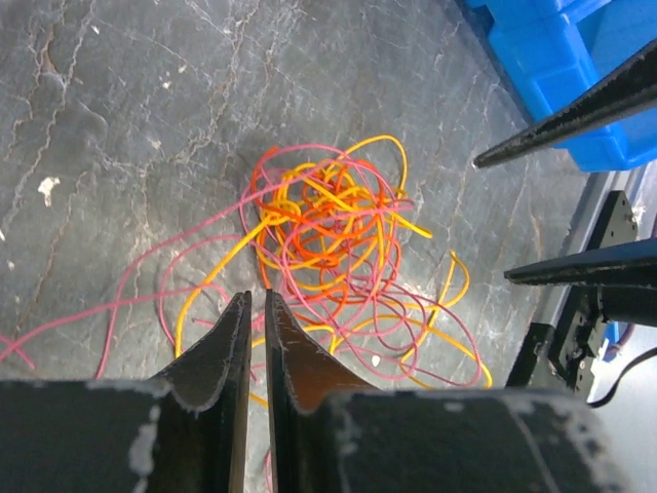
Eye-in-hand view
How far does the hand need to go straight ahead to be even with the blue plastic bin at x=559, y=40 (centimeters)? 19 cm
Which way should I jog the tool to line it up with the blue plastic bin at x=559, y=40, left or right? Right
